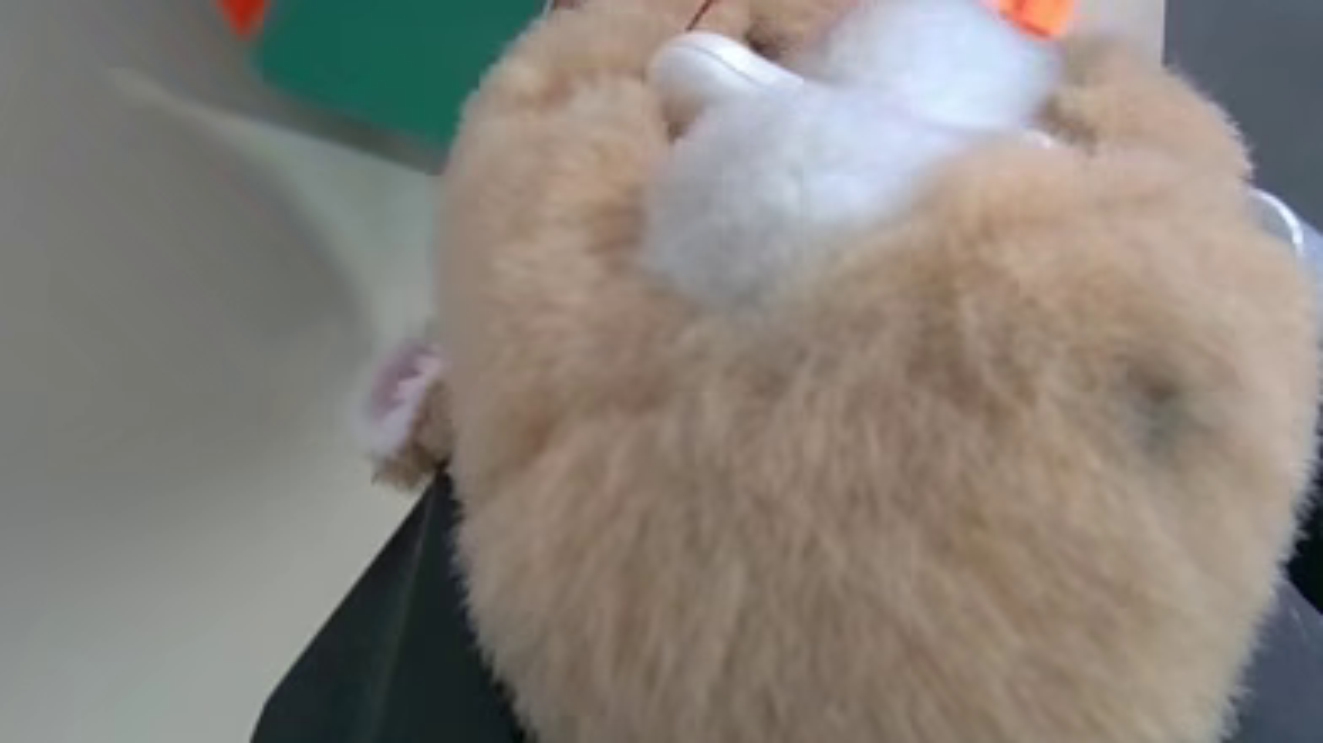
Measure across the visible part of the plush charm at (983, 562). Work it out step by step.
True size ≈ 3.9 cm
Edge pixels: (464, 562), (1280, 562)
Size in the image = 1280 - 464 = 816 px
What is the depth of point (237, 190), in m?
0.229
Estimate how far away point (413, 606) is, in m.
0.069
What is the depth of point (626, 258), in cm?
6.6
